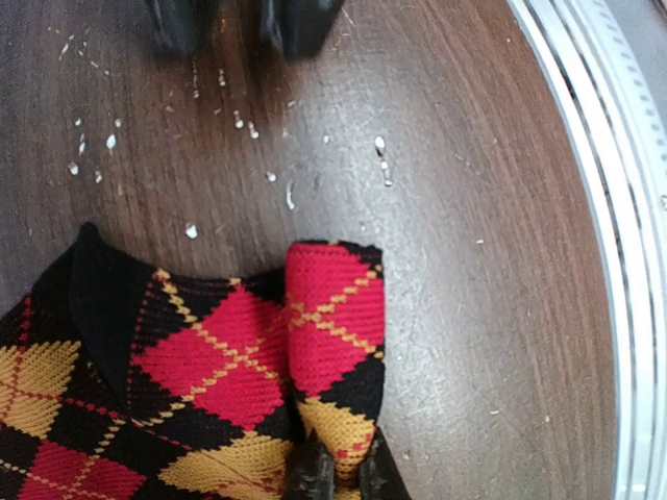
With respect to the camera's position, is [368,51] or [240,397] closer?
[240,397]

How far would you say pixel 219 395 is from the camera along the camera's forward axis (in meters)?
0.083

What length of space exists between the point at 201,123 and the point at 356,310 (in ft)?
0.241

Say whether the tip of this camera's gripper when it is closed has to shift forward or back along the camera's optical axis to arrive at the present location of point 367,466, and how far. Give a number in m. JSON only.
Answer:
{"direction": "back", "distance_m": 0.021}

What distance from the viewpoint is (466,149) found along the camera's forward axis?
120 millimetres

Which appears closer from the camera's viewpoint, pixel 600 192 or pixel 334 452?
pixel 334 452

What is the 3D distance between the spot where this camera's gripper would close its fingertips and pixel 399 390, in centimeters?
2.5

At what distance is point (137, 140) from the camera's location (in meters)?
0.092

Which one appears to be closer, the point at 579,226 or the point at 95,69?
the point at 95,69

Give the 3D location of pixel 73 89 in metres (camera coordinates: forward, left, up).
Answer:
(0.085, 0.092, 0.058)

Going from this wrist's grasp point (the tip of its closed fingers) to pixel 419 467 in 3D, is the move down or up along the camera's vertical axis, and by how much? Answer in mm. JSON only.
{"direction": "down", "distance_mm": 21}

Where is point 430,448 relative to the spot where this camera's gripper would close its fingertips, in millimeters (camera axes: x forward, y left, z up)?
(17, -30, -14)

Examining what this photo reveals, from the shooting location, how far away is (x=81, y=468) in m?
0.074

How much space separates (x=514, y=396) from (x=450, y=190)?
8.4 centimetres

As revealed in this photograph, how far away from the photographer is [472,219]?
0.119m

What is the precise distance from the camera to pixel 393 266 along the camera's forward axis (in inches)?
4.33

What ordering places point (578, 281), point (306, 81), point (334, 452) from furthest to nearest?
point (578, 281), point (306, 81), point (334, 452)

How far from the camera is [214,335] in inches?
3.40

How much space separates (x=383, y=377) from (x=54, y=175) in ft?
0.380

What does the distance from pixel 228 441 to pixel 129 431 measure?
0.101 feet

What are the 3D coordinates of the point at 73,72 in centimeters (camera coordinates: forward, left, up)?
(8.5, 9.4, 6.6)

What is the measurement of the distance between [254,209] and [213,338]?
1.52 inches

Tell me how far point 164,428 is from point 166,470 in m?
0.016

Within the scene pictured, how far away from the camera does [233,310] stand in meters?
0.089

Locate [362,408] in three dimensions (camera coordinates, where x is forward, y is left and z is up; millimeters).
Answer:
(77, -5, -35)

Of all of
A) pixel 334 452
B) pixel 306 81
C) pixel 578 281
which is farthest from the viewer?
pixel 578 281

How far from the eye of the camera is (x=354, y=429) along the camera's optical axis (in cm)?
7.6
